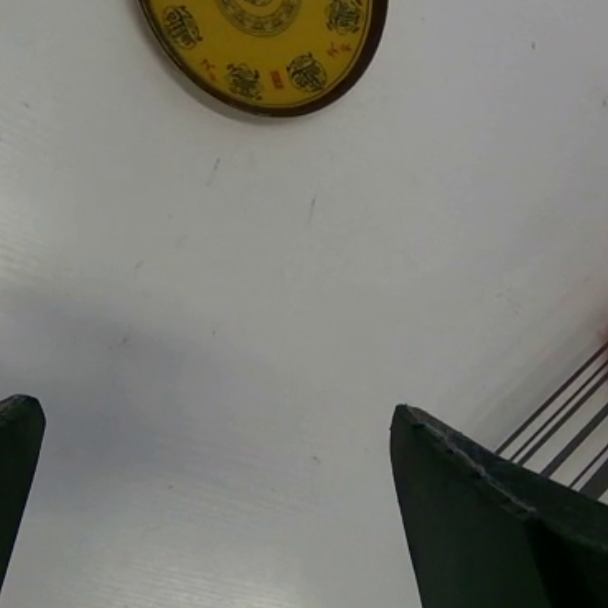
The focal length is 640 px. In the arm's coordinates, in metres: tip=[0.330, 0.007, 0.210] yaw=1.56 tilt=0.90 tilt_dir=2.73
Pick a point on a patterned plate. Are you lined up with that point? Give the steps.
Patterned plate: pixel (272, 25)
Where the gripper would land if lowered vertically: (62, 351)
Error right in the image: about 0.108 m
Error up in the image: about 0.172 m
Image right, in the arm's axes = (cos(yaw), sin(yaw)) = (cos(1.56), sin(1.56)) = (0.011, 1.000)
Image up, in the arm's axes = (-sin(yaw), cos(yaw)) = (-1.000, 0.011)
Move = error right * image right + error up * image up = 0.108 * (0.011, 1.000) + 0.172 * (-1.000, 0.011) = (-0.171, 0.110) m
New position = tip + move = (0.330, 0.007) + (-0.171, 0.110) = (0.159, 0.117) m
Length of the move = sqrt((-0.171)^2 + 0.110^2) = 0.203 m
Lined up (within 0.02 m)? 0.203 >= 0.02, so no
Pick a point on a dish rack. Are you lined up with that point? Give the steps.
Dish rack: pixel (593, 437)
Where the gripper would land if lowered vertically: (62, 351)
Error right in the image: about 0.388 m
Error up in the image: about -0.076 m
Image right, in the arm's axes = (cos(yaw), sin(yaw)) = (cos(1.56), sin(1.56)) = (0.011, 1.000)
Image up, in the arm's axes = (-sin(yaw), cos(yaw)) = (-1.000, 0.011)
Move = error right * image right + error up * image up = 0.388 * (0.011, 1.000) + (-0.076) * (-1.000, 0.011) = (0.080, 0.387) m
New position = tip + move = (0.330, 0.007) + (0.080, 0.387) = (0.410, 0.394) m
Length of the move = sqrt(0.080^2 + 0.387^2) = 0.395 m
Lined up (within 0.02 m)? 0.395 >= 0.02, so no
